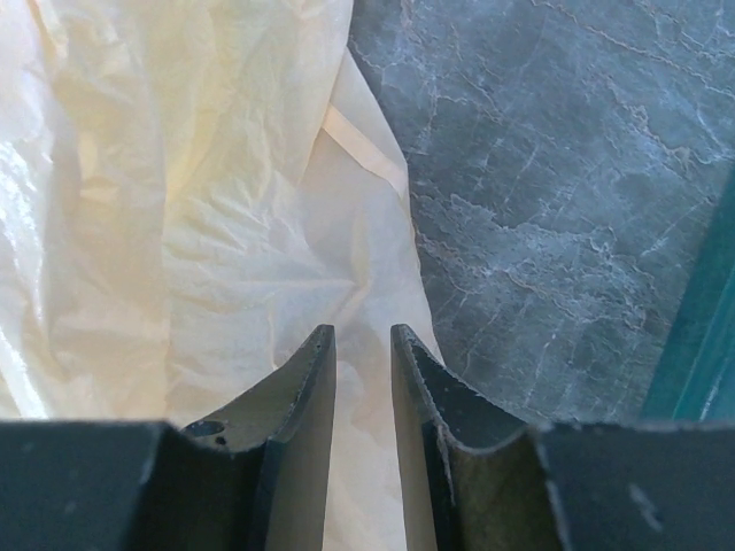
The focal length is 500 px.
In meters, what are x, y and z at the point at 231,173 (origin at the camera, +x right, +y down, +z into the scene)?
(-0.062, -0.046, 0.227)

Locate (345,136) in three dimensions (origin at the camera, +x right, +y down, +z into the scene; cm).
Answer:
(-1.0, -6.1, 21.7)

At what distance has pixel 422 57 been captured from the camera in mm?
207

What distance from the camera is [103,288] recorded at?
22.4 centimetres

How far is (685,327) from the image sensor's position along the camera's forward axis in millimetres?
200

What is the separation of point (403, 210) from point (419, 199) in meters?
0.011

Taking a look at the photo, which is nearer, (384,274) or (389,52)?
(389,52)

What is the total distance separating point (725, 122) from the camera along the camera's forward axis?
0.194 meters

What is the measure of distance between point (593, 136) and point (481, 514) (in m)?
0.191

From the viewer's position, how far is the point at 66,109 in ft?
0.711

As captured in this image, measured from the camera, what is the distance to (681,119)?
0.196 metres

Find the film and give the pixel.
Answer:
[136,208]

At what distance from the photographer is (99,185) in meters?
0.221

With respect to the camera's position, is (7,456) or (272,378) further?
(272,378)

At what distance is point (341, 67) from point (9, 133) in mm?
153

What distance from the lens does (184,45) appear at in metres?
0.216

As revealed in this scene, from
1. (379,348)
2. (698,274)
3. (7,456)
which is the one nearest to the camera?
(7,456)

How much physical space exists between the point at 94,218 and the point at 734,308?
0.239 metres
